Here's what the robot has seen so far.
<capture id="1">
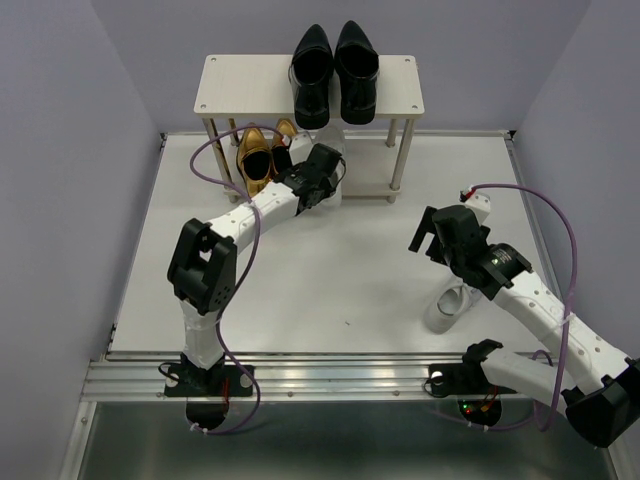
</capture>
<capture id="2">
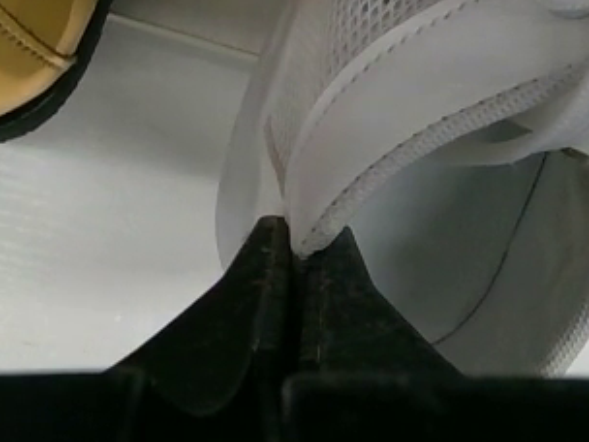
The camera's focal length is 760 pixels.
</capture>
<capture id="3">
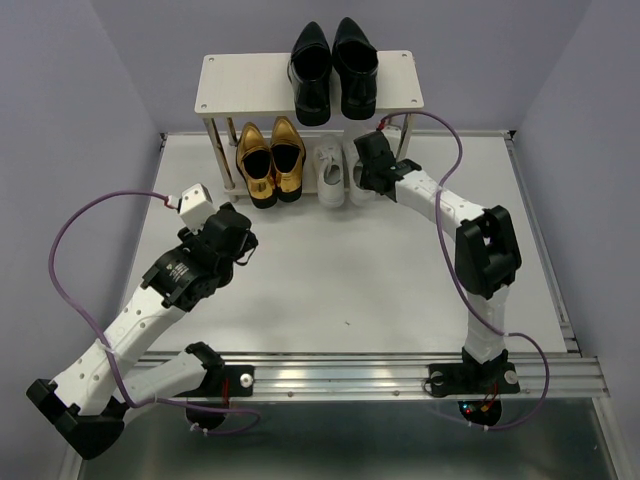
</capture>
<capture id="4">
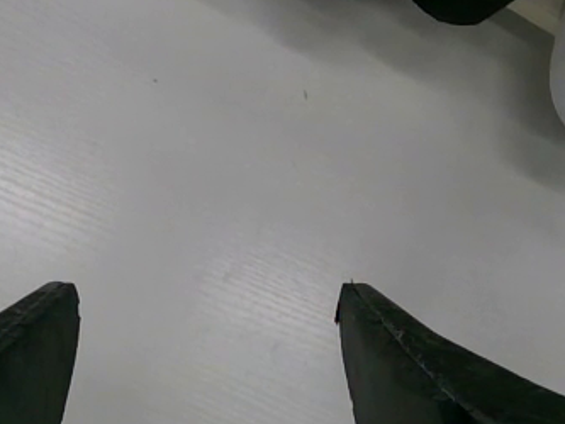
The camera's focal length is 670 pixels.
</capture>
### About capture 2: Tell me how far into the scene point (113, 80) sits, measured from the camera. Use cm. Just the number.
25.6

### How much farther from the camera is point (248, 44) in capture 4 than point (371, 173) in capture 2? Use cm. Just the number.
27.6

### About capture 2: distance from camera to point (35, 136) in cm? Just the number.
25.4

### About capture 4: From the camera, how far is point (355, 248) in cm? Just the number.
41.0

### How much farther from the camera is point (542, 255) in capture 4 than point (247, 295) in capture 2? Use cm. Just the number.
35.5

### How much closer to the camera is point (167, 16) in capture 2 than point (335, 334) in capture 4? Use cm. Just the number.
20.3

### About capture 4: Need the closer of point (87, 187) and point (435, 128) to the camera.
point (87, 187)

